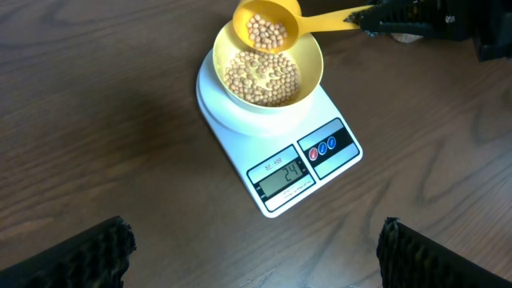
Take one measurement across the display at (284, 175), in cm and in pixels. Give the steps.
Real span ≈ 5.0 cm
Edge pixels: (263, 190), (298, 167)
Span in the image = √((298 - 263)² + (190 - 167)²) = 42 px
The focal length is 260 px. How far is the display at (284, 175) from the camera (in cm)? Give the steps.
Distance from the camera = focal length × real span / span in the image = 260 × 5.0 / 42 = 31.0 cm
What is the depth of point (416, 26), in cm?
20.4
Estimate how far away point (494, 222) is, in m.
0.345
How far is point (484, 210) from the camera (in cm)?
34.8
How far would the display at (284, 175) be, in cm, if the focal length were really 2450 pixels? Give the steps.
Distance from the camera = focal length × real span / span in the image = 2450 × 5.0 / 42 = 291.7 cm
